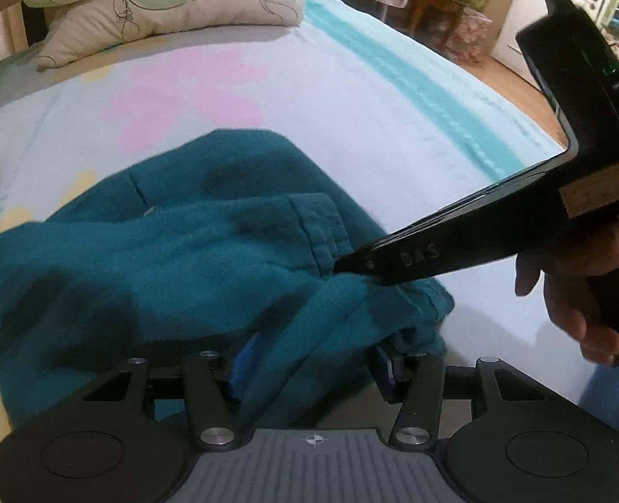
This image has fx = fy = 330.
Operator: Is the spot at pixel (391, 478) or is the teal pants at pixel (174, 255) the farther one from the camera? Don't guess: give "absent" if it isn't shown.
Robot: the teal pants at pixel (174, 255)
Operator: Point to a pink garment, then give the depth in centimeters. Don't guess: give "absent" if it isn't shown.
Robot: absent
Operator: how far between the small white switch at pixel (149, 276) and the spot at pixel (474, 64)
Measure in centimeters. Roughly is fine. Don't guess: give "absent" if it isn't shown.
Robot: absent
